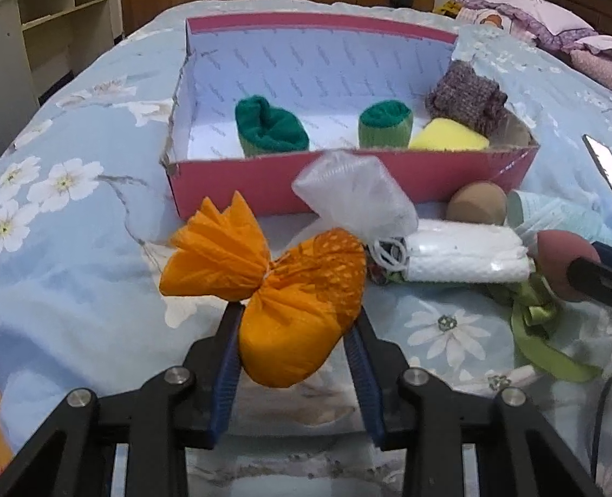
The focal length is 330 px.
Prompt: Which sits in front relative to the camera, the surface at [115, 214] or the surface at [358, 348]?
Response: the surface at [358, 348]

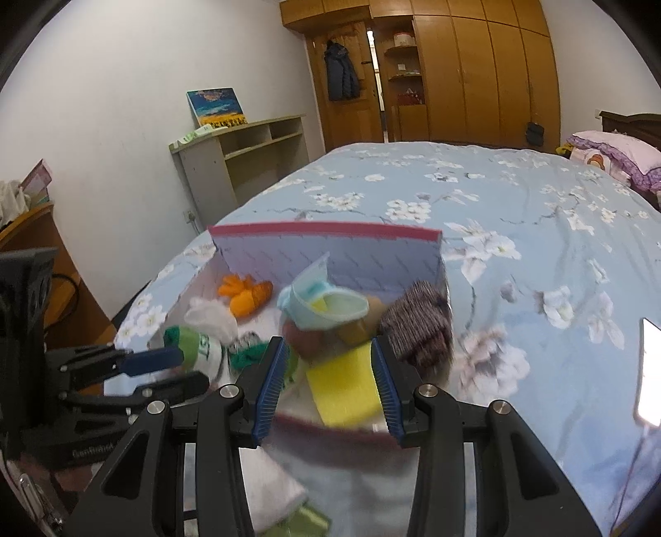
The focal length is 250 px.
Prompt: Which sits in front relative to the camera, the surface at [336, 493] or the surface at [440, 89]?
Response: the surface at [336, 493]

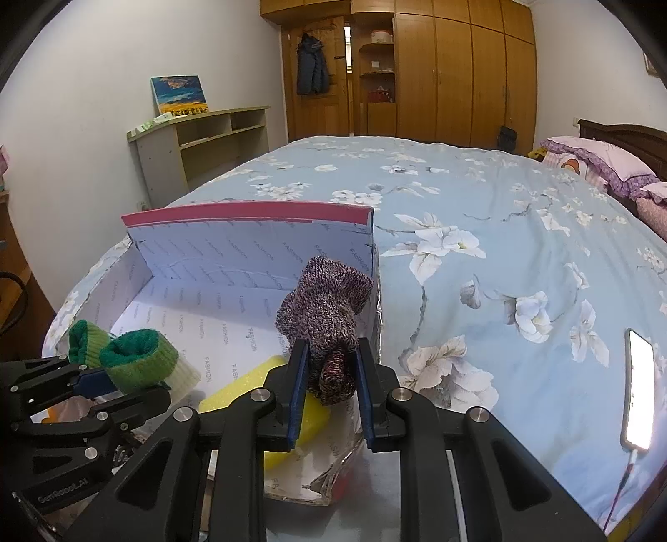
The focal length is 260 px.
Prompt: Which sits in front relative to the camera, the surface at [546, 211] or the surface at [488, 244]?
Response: the surface at [488, 244]

